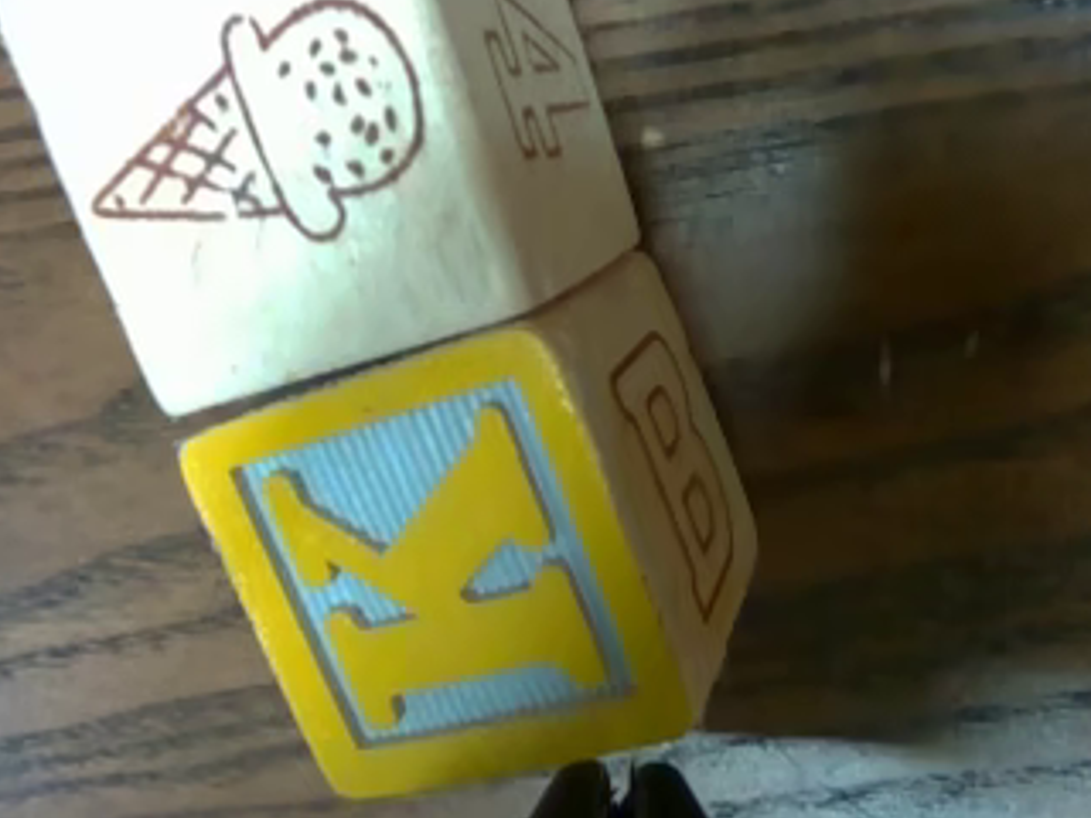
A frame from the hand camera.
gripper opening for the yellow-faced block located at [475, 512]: 4.1 cm
